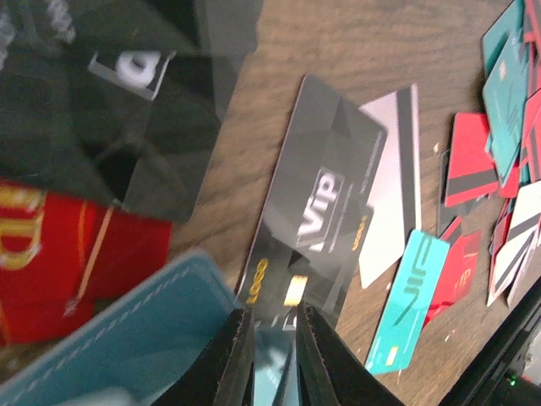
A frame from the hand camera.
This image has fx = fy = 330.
What's the depth of the spot at (466,266) in this frame (inches)? approx. 9.8 in
21 in — is the spot at (505,284) closer than that to the camera? (yes/no) yes
Is the spot at (506,363) or the spot at (90,130) the nearer one? the spot at (90,130)
camera to the spot at (142,318) distance pls
(Unit: inches) approx. 3.1 in
Estimate how far from the lens the spot at (155,369) is. (Unit: inches) approx. 3.3 in
